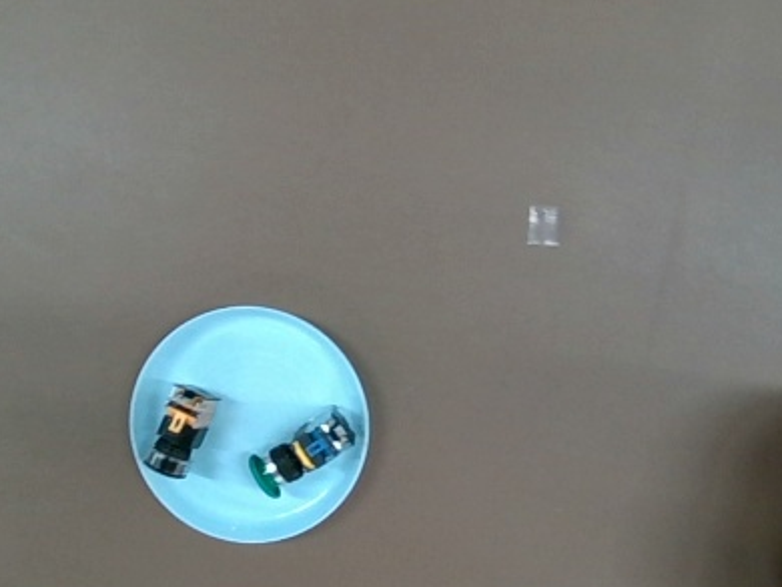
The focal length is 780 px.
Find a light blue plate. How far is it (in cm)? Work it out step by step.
Position in the image: (275, 371)
Edge pixels: (129, 424), (367, 424)
Apparent size = 367 − 129 = 238 px
Physical size ≈ 18.6 cm
Depth = focal length × physical size ÷ apparent size = 780 × 18.6 ÷ 238 = 61.0 cm
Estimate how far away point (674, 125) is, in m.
0.568
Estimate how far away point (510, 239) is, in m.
0.584
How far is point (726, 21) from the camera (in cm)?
55.9
